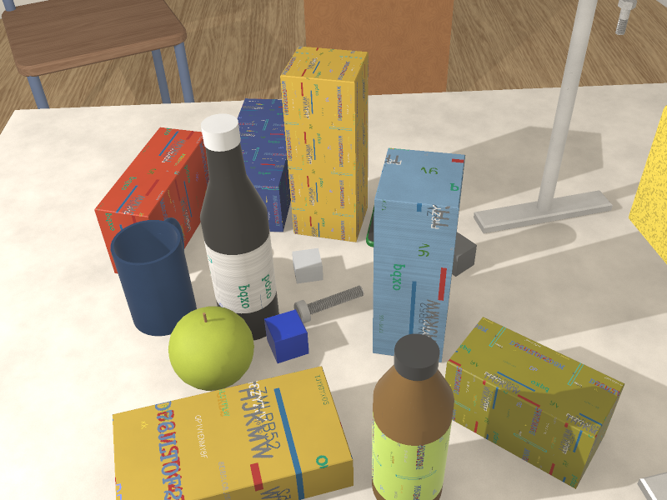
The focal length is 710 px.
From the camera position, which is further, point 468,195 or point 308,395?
point 468,195

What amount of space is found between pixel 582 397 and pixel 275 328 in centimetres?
27.8

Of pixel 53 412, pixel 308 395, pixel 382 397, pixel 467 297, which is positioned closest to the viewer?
pixel 382 397

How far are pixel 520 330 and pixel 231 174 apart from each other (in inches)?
12.84

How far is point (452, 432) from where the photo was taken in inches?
24.29

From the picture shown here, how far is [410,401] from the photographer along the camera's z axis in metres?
0.476

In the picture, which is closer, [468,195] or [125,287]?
[125,287]

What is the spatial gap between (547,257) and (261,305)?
1.064 ft

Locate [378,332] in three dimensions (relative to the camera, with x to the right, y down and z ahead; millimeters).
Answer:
(43, 77, 663)

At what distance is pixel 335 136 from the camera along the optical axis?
2.358ft

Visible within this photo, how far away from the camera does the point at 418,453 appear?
0.500 m

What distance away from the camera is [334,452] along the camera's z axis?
0.559m

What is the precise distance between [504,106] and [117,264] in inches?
24.32

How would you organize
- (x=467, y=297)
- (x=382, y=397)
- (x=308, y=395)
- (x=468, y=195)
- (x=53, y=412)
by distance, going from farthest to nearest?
1. (x=468, y=195)
2. (x=467, y=297)
3. (x=53, y=412)
4. (x=308, y=395)
5. (x=382, y=397)

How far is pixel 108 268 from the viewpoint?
2.583ft

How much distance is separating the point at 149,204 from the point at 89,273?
124 mm

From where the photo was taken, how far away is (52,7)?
6.641ft

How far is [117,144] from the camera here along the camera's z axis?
38.42 inches

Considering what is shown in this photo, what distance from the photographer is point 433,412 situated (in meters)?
0.481

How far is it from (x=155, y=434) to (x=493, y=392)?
0.276 meters

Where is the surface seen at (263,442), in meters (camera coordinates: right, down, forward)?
(-0.056, 0.154, 0.568)

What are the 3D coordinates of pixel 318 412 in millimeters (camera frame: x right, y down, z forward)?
(-12, 135, 588)

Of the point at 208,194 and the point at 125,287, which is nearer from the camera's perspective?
the point at 208,194
